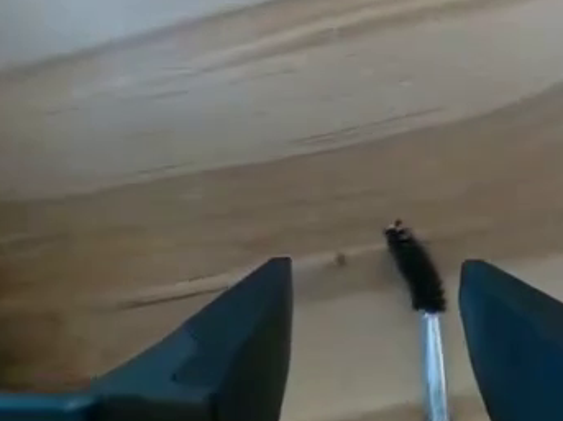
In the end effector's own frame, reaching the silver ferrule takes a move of 2 cm right, 5 cm down and 2 cm forward.
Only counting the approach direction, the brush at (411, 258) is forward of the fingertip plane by 2 cm.
